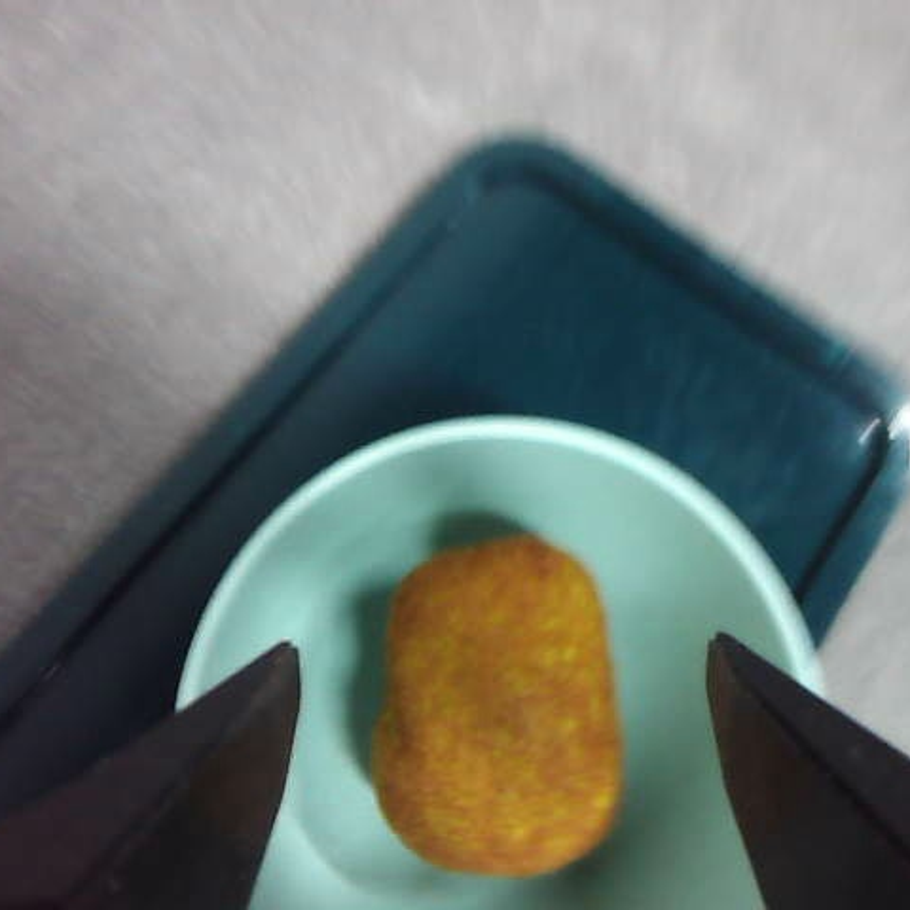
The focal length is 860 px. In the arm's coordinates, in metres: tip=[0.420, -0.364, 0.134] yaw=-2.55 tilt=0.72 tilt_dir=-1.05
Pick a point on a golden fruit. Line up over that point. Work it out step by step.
Golden fruit: pixel (497, 706)
Going straight down, the gripper lands at: (495, 698)
Offset right in the picture ≈ 0.000 m
Offset up in the picture ≈ -0.001 m
Picture right, in the arm's axes = (cos(yaw), sin(yaw)) = (cos(-2.55), sin(-2.55)) = (-0.830, -0.558)
Picture up, in the arm's axes = (-sin(yaw), cos(yaw)) = (0.558, -0.830)
Move = offset right × picture right + offset up × picture up = 0.000 × (-0.830, -0.558) + (-0.001) × (0.558, -0.830) = (-0.001, 0.001) m
New position = tip + move = (0.420, -0.364) + (-0.001, 0.001) = (0.419, -0.363) m
Distance to move = √((-0.001)² + 0.001²) = 0.001 m
Lined up before moving (within 0.02 m)? 0.001 < 0.02, so yes
